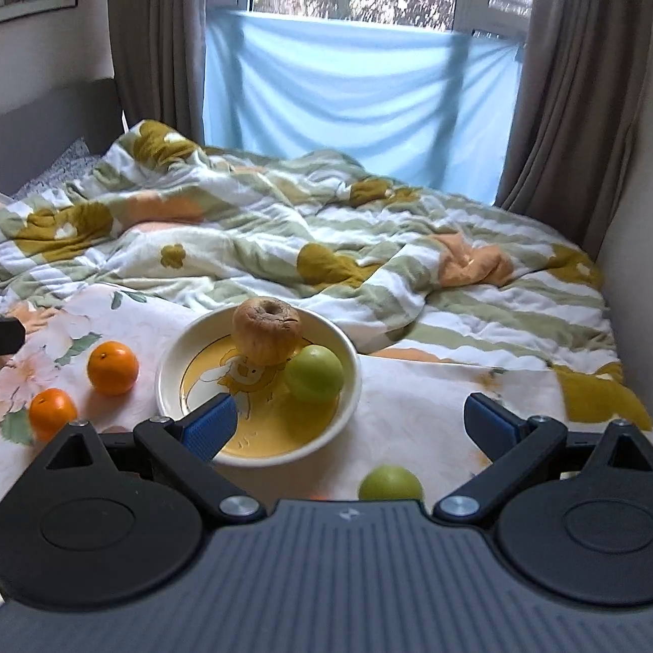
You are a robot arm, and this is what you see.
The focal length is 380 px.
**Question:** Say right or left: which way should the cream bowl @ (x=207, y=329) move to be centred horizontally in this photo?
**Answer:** right

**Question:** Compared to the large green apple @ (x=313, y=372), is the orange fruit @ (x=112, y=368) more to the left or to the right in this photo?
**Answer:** left

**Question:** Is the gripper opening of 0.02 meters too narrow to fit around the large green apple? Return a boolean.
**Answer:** true

